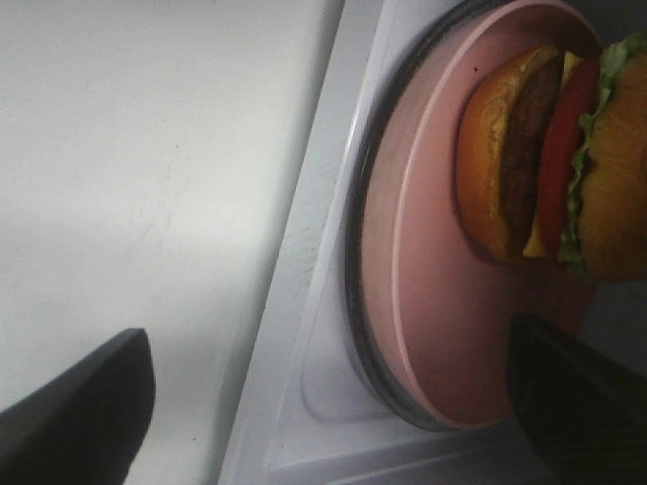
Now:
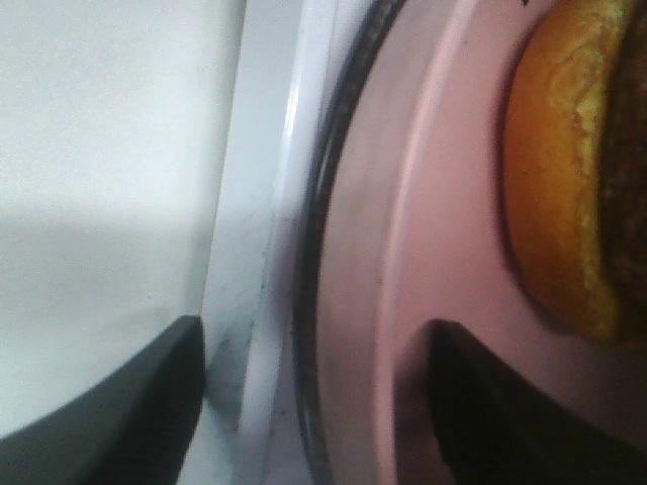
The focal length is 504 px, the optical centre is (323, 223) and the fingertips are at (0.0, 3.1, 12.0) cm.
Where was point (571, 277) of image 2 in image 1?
[484, 212]
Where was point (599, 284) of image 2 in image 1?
[498, 217]
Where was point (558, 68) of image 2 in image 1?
[485, 106]
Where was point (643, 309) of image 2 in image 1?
[518, 232]
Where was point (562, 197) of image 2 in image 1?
[482, 170]
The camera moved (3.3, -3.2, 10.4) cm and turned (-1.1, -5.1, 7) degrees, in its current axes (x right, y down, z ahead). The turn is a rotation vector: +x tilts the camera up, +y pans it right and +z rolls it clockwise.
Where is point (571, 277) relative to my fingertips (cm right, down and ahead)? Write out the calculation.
Match in image 1: (484, 212)
Lens distortion: small
Without the rotation = (484, 212) rotated by (1.1, 5.1, -7) degrees = (532, 179)
Shift in y = 179 - 277 = -98 px
Pixels from centre = 179 - 223 = -44 px
Depth = (focal length * move down - pixels from centre * move ahead) / shift = (504 * (-3.2) - (-44) * 10.4) / (-98) = (-1612.8 - (-457.6)) / (-98) = -1155.2 / (-98) = 11.8 cm
Right of the camera = (x - centre x) * depth / focal length = (571 - 323) * 11.8 / 504 = 5.8 cm
Down from the camera = (y - centre y) * depth / focal length = (277 - 223) * 11.8 / 504 = 1.3 cm
Offset = (right, down, depth) - fingertips = (5.8, 1.3, 11.8) - (0.0, 3.1, 12.0) = (5.8, -1.8, -0.2) cm
Between the fingers? no
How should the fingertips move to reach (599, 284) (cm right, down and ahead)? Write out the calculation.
Match in image 1: (498, 217)
Lens distortion: small
Without the rotation = (498, 217) rotated by (1.1, 5.1, -7) degrees = (547, 182)
Shift in y = 182 - 284 = -102 px
Pixels from centre = 182 - 223 = -41 px
Depth = (focal length * move down - pixels from centre * move ahead) / shift = (504 * (-3.2) - (-41) * 10.4) / (-102) = (-1612.8 - (-426.4)) / (-102) = -1186.4 / (-102) = 11.6 cm
Right of the camera = (x - centre x) * depth / focal length = (599 - 323) * 11.6 / 504 = 6.4 cm
Down from the camera = (y - centre y) * depth / focal length = (284 - 223) * 11.6 / 504 = 1.4 cm
Offset = (right, down, depth) - fingertips = (6.4, 1.4, 11.6) - (0.0, 3.1, 12.0) = (6.4, -1.7, -0.4) cm
Between the fingers? no
